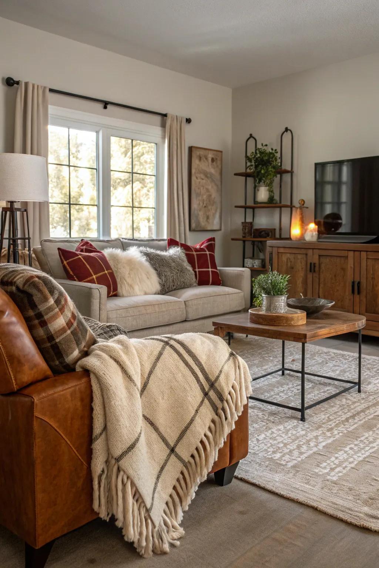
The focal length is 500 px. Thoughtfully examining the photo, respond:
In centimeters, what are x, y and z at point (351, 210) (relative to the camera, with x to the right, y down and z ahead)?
(157, -71, 489)

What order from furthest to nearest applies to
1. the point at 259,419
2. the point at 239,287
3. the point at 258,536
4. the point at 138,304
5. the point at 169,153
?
the point at 169,153, the point at 239,287, the point at 138,304, the point at 259,419, the point at 258,536

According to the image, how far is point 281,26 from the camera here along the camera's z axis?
4293mm

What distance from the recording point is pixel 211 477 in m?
1.94

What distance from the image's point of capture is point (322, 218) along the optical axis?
203 inches

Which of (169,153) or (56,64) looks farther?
(169,153)

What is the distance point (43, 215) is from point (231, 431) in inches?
125

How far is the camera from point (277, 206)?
18.0 ft

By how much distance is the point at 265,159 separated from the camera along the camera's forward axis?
5527mm

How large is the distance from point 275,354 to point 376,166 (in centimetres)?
214

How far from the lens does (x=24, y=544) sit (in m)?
1.50

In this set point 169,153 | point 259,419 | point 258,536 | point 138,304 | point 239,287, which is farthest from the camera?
point 169,153

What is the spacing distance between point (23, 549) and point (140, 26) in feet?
13.4

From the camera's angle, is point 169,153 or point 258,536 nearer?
point 258,536

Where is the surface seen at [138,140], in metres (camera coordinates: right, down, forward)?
(-0.54, -1.52, 5.35)

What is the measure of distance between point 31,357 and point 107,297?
2.37 meters

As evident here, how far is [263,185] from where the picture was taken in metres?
5.87

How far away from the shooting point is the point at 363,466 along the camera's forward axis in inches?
79.0

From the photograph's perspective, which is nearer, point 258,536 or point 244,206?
point 258,536

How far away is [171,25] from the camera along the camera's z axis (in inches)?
168

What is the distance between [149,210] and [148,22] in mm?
1922

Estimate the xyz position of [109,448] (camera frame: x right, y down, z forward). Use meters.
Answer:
(-0.22, 0.45, 1.38)

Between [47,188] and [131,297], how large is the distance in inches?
39.0
